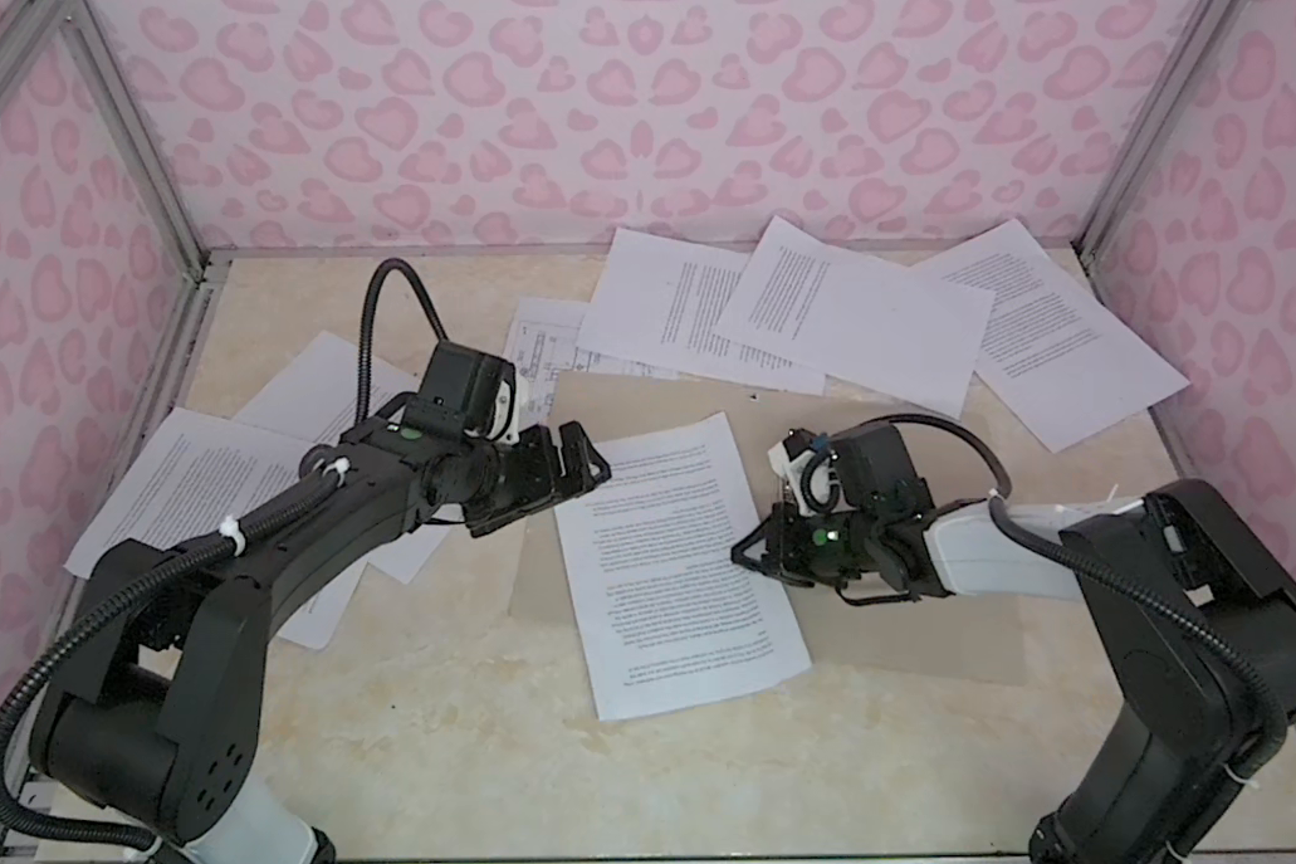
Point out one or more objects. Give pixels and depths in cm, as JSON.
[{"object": "text sheet", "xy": [1055, 346], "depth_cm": 112.5}]
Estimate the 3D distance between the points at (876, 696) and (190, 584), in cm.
63.7
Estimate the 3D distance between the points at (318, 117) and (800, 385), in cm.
64.7
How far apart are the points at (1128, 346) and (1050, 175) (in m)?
0.231
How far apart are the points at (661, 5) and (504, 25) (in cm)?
17.2
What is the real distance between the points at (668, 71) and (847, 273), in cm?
35.6
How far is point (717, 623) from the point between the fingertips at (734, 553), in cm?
7.5
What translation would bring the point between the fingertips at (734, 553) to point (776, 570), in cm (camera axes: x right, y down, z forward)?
2.1, -1.1, -10.7
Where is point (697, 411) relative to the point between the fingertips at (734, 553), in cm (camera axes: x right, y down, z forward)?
-2.7, -13.5, 10.7
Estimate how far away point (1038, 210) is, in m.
1.234
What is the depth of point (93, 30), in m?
0.997
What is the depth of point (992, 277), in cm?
119.3
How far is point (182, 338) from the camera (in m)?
1.186
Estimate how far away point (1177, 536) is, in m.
0.557
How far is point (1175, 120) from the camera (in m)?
1.078
